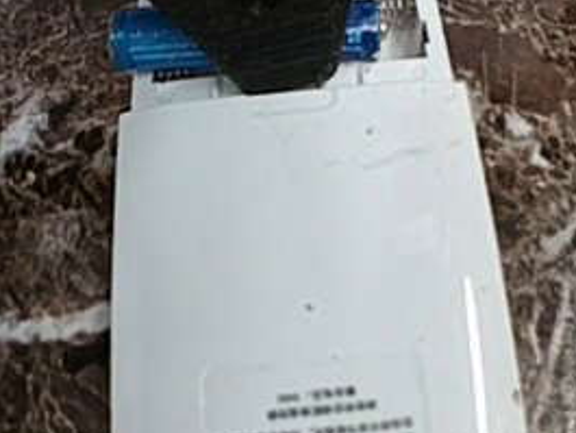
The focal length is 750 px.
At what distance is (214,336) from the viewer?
97 mm

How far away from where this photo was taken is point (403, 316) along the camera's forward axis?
0.096 metres

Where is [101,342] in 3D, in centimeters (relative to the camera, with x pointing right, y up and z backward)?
(-3.0, -2.0, -11.6)

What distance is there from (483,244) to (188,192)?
4.2cm

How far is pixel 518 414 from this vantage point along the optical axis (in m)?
0.090

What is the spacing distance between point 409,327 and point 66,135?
74 millimetres

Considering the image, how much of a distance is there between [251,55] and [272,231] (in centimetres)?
2.6

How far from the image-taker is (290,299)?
0.098 meters

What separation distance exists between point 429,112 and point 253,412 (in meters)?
0.051

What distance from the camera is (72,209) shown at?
126 mm

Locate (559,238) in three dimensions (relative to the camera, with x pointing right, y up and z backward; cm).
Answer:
(4.5, -0.3, -11.7)

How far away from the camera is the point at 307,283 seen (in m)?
0.099

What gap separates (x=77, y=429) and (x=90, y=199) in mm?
40

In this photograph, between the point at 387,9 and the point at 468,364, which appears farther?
the point at 387,9

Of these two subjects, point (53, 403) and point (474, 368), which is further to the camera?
point (53, 403)

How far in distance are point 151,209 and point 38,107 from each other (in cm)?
4.6

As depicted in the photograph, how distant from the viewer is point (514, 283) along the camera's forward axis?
0.375 ft

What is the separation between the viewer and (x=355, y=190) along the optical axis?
4.10 inches

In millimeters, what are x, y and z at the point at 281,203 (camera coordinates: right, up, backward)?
(-1, 2, -104)

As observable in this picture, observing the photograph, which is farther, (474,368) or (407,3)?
(407,3)

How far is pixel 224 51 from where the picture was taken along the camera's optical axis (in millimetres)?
107
